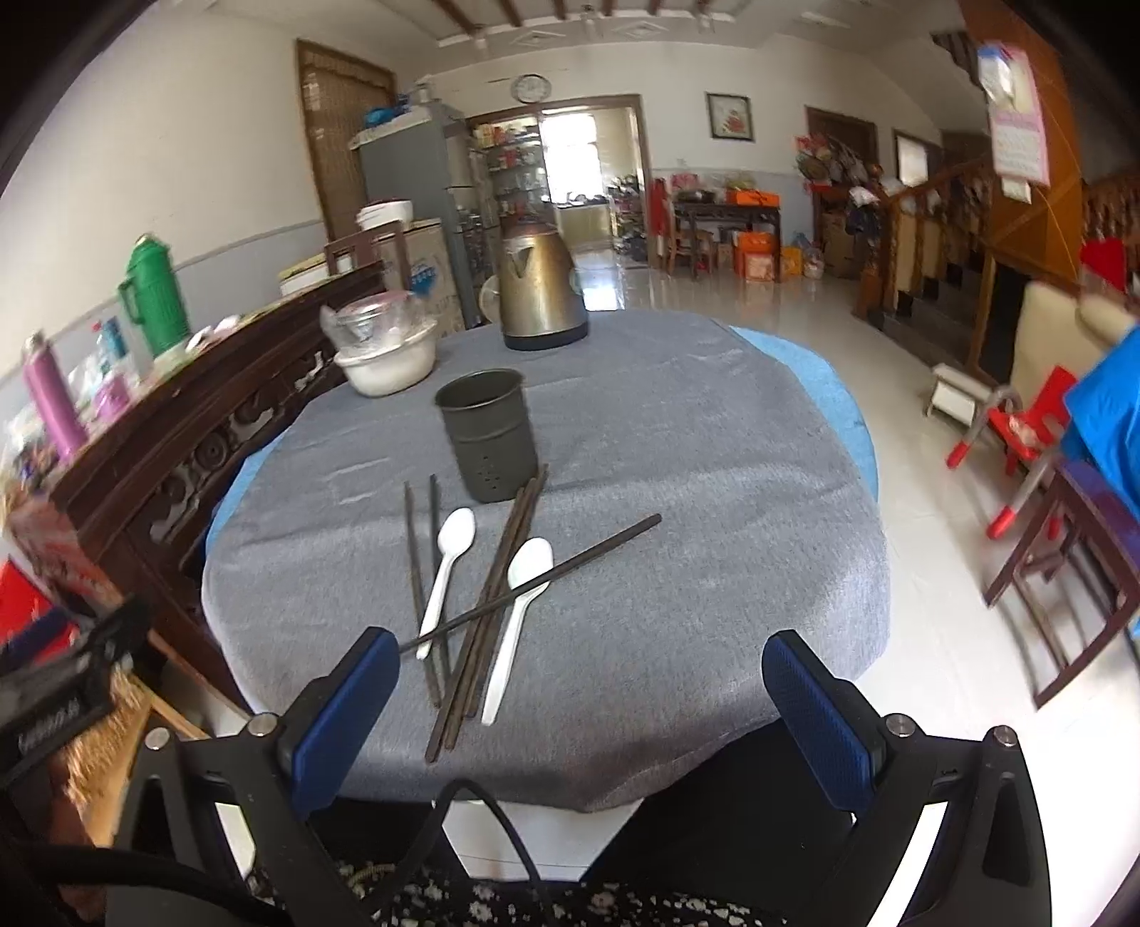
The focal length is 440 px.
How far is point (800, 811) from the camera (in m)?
0.190
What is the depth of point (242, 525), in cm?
41.6
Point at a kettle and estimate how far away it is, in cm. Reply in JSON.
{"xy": [540, 291], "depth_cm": 63.0}
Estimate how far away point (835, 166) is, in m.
3.002
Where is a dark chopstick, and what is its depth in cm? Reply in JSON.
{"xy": [433, 484], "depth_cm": 41.9}
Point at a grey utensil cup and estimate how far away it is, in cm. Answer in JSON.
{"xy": [484, 407], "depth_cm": 32.9}
